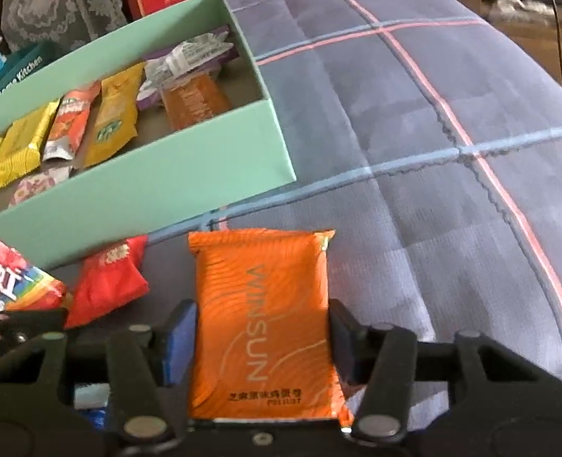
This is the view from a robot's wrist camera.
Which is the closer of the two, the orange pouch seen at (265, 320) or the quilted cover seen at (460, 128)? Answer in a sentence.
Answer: Of the orange pouch seen at (265, 320) and the quilted cover seen at (460, 128), the camera is closer to the orange pouch.
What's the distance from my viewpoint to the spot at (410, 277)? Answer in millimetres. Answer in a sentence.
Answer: The z-distance from the camera to the spot at (410, 277) is 172 mm.
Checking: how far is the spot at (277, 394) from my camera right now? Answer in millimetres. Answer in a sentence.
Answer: In camera coordinates, the spot at (277, 394) has a depth of 120 mm.
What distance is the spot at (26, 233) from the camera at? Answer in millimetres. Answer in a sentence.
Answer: The estimated depth of the spot at (26, 233) from the camera is 206 mm.
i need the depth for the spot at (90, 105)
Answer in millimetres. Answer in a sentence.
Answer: The spot at (90, 105) sits 343 mm from the camera.
